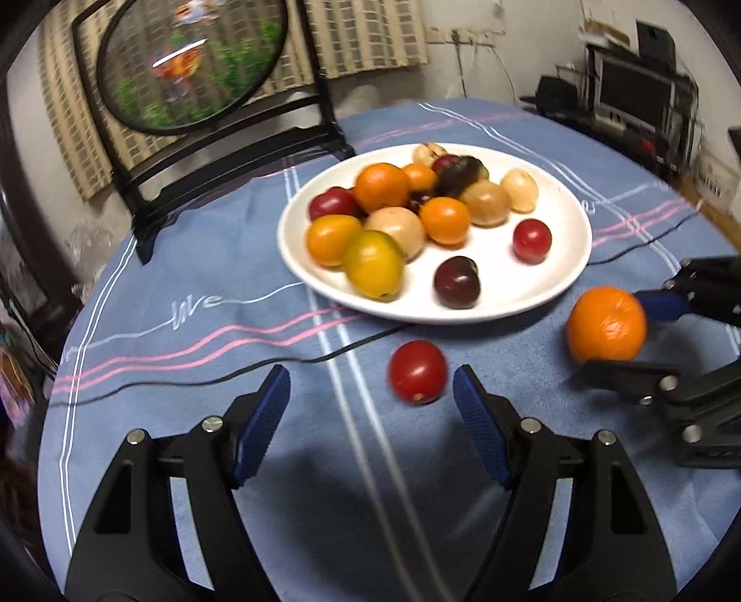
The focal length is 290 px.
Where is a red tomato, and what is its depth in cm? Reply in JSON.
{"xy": [417, 372], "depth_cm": 12.8}
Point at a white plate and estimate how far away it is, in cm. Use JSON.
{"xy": [565, 273], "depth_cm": 14.4}
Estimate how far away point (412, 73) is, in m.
0.84
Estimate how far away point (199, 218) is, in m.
0.34
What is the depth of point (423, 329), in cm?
16.7
